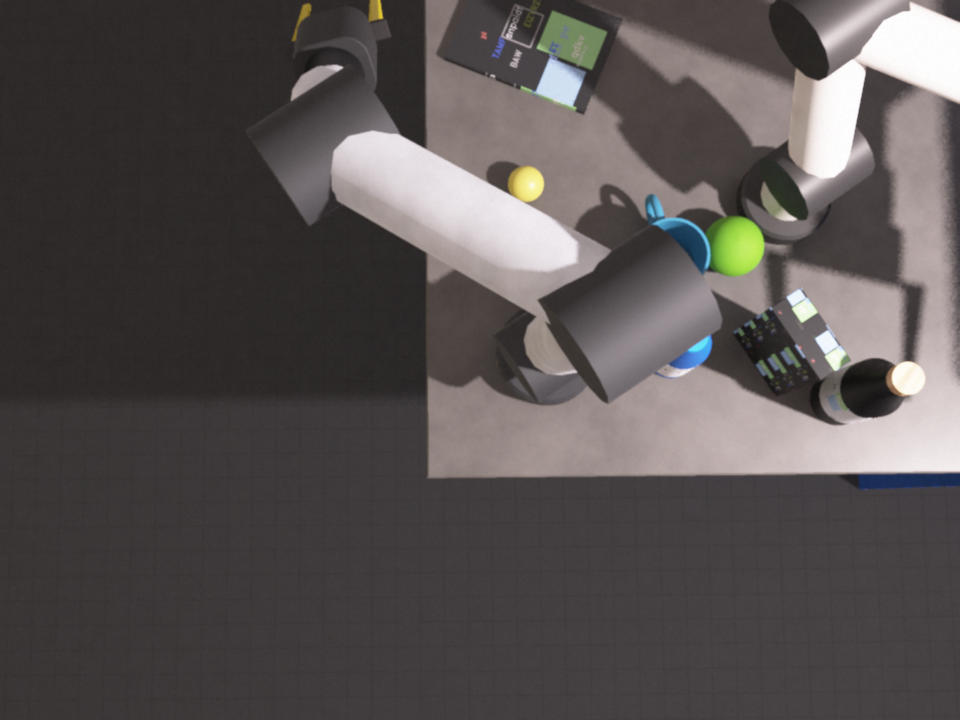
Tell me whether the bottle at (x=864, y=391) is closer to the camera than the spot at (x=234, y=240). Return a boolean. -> true
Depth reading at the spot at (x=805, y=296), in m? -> about 1.21 meters
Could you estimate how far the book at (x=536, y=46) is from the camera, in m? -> about 1.42 meters
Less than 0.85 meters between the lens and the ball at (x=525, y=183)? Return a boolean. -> false
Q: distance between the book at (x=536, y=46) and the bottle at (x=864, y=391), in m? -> about 0.54 meters
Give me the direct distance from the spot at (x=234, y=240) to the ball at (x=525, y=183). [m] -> about 1.12 meters
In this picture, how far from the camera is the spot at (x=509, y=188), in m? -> about 1.39 meters
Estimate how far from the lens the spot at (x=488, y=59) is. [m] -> about 1.42 meters
